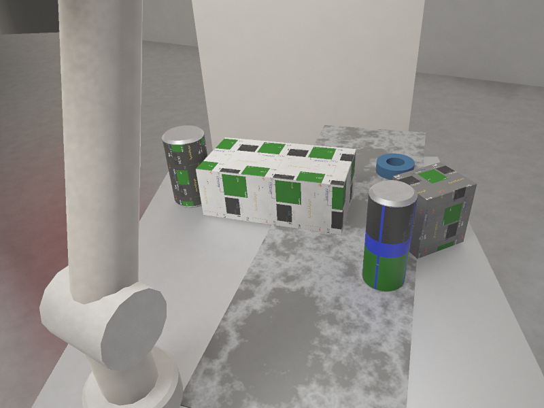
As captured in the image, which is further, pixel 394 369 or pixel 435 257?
pixel 435 257

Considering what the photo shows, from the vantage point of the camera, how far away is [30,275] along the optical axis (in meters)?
1.530

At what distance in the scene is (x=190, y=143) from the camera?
0.670 metres

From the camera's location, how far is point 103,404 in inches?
15.75

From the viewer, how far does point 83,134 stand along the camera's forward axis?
0.297 m

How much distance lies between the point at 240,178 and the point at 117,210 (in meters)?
0.336

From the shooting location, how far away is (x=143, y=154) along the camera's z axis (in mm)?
2279

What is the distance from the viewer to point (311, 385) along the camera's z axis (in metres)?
0.444

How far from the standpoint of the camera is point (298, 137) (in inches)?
47.36

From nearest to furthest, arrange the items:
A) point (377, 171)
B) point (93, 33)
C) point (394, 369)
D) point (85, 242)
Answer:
point (93, 33), point (85, 242), point (394, 369), point (377, 171)

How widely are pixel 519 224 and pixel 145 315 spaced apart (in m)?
1.620

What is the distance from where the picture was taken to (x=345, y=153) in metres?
0.679

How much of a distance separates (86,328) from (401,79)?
977 mm

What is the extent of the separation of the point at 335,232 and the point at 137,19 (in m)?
0.432

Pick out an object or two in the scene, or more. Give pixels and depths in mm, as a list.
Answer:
- can [185,162]: 684 mm
- box [279,183]: 632 mm

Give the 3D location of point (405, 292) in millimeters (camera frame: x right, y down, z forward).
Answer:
(165, 110, 544)

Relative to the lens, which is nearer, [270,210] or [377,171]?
[270,210]

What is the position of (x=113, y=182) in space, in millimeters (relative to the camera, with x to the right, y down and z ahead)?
(-112, -15, 312)
